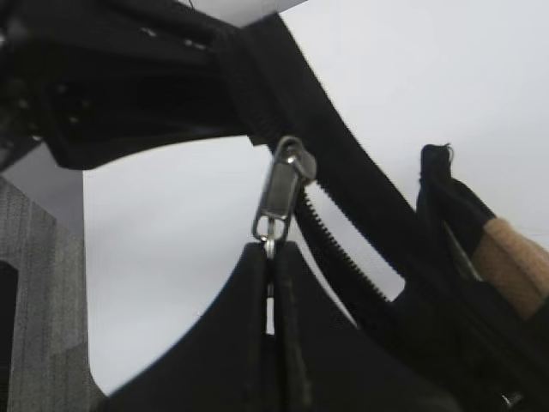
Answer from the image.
Operator: I need the actual distance from the spot at pixel (220,275) to the spot at pixel (310,372), not the on-screen one.
Robot: 12.2 inches
Operator: Checking: how far is the spot at pixel (51,389) from my camera right now?
Robot: 48.2 inches
Operator: How much distance separates the camera from the spot at pixel (500,63)?
Robot: 15.8 inches
Operator: How far is the spot at pixel (51,389) away from the spot at pixel (454,214)?
Robot: 55.5 inches
Operator: Please tell me the depth of the spot at pixel (220,275) as seen from the camera.
Robot: 14.3 inches
Operator: Estimate depth: the spot at pixel (310,372).
Robot: 2.5 inches
Operator: Compare the depth of the spot at pixel (479,114) and the spot at pixel (513,287); which is closer to the camera?
Robot: the spot at pixel (513,287)
Operator: how far away is the spot at pixel (454,214) from the camera in this shot
Robot: 5.6 inches
